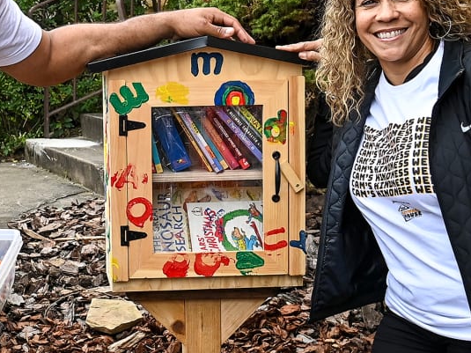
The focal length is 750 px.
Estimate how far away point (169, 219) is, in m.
2.326
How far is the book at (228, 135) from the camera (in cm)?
235.4
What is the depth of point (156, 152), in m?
2.324
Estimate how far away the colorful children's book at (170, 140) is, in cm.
234.6
